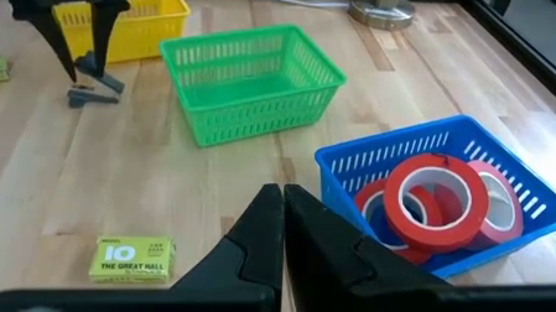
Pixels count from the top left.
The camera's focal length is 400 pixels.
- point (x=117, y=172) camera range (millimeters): 335
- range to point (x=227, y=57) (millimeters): 421
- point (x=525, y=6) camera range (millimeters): 2920
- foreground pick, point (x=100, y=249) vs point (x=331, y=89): point (x=100, y=249)
